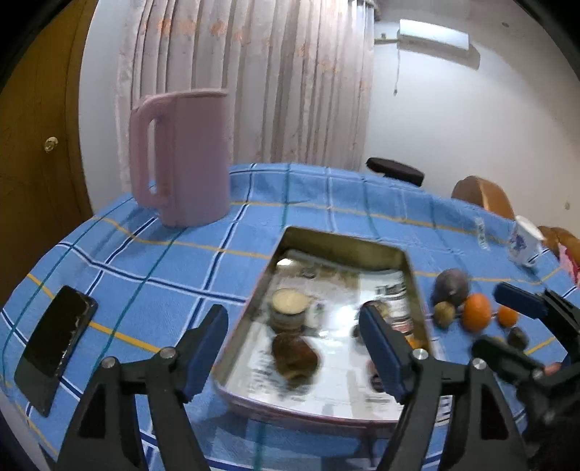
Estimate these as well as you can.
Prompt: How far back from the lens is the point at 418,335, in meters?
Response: 0.163 meters

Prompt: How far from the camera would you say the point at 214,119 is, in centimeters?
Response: 26.9 centimeters

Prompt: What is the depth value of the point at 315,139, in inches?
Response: 63.1 inches

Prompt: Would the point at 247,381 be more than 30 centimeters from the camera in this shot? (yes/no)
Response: No

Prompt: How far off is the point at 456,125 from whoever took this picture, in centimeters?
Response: 166.7 centimeters

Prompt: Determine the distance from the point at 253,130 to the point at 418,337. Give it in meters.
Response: 1.262 meters

